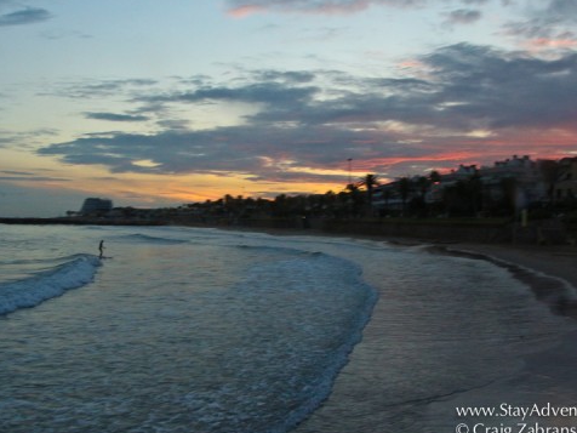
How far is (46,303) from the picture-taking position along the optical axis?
13.7 meters

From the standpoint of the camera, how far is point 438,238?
51955 mm

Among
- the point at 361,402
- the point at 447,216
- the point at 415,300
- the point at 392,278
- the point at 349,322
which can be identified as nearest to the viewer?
the point at 361,402

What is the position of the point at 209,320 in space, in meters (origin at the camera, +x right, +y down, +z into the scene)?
(-1.49, 1.96, 11.15)

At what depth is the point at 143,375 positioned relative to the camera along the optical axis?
7.32 m

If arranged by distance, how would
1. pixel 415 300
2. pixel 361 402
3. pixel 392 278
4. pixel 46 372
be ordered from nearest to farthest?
pixel 361 402, pixel 46 372, pixel 415 300, pixel 392 278

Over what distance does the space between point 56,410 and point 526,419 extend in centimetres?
452

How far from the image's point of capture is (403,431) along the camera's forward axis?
16.7ft

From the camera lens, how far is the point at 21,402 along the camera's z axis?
6.27m

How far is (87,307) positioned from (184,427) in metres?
8.38

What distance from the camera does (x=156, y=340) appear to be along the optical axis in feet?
30.9

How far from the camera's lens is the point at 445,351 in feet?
27.0

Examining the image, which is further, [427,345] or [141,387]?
[427,345]

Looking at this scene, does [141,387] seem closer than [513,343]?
Yes

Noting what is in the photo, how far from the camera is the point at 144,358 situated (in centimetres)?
822

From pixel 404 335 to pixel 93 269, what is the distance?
1638cm

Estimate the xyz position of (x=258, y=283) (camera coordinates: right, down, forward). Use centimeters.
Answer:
(-90, 202, 1791)

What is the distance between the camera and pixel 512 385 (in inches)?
251

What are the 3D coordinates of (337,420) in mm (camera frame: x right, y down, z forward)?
(457, 1892, 5498)

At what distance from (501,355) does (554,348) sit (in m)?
0.89

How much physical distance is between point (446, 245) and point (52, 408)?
38.0 metres

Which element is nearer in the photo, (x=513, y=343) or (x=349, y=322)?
(x=513, y=343)

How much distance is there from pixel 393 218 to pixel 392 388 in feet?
226
